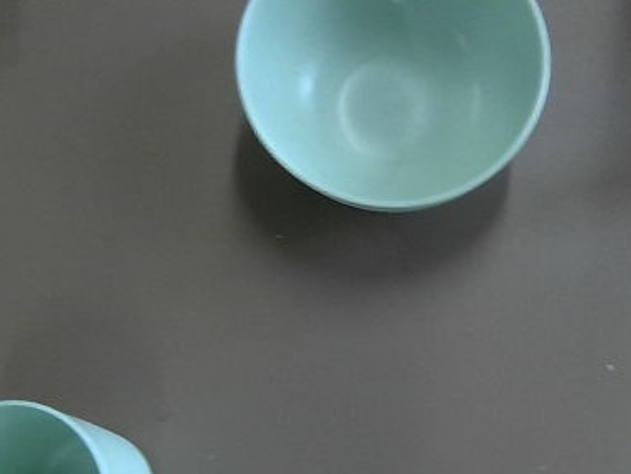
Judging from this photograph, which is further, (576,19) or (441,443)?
(576,19)

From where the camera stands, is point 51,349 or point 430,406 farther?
point 51,349

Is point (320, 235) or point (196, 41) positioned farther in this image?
point (196, 41)

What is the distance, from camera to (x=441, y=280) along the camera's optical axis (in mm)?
366

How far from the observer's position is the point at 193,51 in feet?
1.346

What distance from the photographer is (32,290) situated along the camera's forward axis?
1.275ft

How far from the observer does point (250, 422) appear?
0.360 metres

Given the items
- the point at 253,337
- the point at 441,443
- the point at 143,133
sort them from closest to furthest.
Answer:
the point at 441,443, the point at 253,337, the point at 143,133

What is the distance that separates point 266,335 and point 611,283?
16.6 centimetres

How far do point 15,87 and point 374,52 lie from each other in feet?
0.602

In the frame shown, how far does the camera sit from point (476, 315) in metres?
0.360

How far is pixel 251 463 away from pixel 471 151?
17.5 centimetres

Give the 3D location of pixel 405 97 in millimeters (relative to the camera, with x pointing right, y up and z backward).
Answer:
(44, 67, -381)

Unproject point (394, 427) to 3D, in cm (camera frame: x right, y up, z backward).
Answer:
(3.6, -8.8, -35.2)

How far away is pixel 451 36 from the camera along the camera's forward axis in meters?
0.372

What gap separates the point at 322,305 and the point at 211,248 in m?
0.061

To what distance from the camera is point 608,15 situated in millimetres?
390

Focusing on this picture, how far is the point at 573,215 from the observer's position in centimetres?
36.7

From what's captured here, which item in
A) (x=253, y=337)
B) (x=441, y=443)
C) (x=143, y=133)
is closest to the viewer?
(x=441, y=443)

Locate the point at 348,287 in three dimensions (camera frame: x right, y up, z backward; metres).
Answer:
(0.016, -0.024, -0.371)

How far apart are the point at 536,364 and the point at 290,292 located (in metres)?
0.122

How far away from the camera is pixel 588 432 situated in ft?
1.118

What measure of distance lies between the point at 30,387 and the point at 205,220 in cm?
11.4
